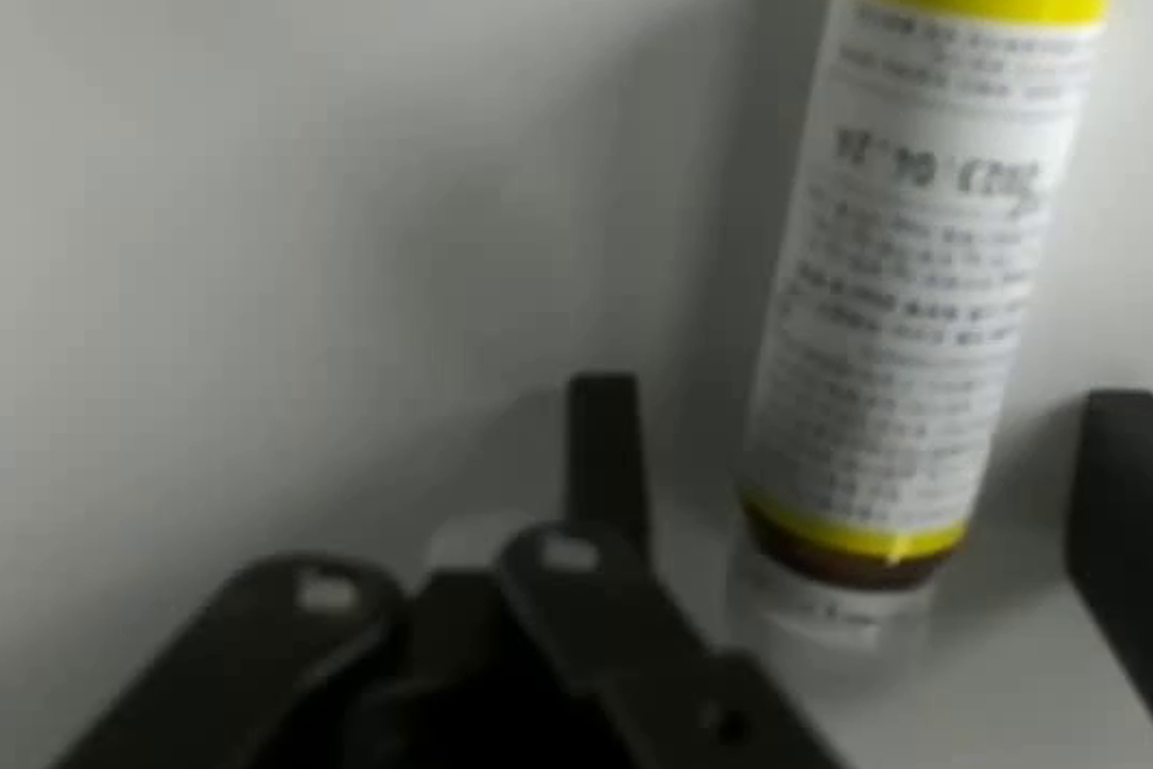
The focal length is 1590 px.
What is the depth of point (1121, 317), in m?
0.16
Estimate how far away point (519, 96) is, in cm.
16.3
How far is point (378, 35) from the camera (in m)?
0.16
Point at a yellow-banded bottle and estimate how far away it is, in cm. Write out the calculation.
Pixel: (928, 252)
Edge pixels: (780, 245), (1027, 300)
Span in the image = √((1027 − 780)² + (300 − 245)²) = 253 px
Physical span ≈ 2.3 cm
Depth = focal length × physical span ÷ span in the image = 1590 × 2.3 ÷ 253 = 14.5 cm
